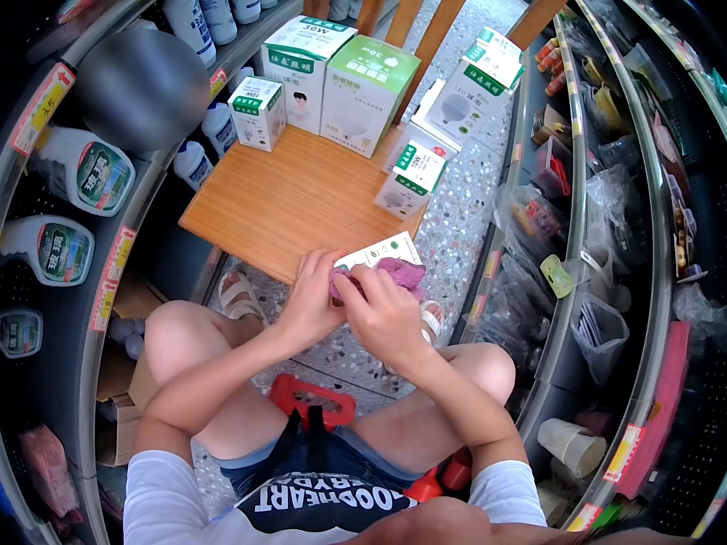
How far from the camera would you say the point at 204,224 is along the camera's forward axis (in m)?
0.39

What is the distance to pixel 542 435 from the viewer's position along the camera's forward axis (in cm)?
43.0

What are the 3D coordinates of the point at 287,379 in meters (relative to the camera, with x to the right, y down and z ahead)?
(-0.217, 0.308, 0.739)

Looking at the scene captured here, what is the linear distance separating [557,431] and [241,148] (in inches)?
31.17

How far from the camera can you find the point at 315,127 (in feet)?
1.38

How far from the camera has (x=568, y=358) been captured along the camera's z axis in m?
0.47

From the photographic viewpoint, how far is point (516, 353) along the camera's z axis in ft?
2.28

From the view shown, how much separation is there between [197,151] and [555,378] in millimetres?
919

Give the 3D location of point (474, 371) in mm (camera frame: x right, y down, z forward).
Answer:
(176, 156, 397)

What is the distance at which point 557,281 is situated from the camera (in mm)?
533

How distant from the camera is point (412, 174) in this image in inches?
13.21

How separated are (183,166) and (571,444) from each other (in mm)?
972

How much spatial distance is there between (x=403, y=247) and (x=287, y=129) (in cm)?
29.3

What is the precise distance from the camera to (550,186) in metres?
0.84

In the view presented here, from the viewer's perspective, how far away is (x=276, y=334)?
0.31 m

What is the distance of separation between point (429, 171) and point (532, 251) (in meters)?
0.69

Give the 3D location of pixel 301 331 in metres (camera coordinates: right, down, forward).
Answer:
(-0.071, 0.069, 0.314)

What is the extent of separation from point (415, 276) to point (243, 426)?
0.37 meters
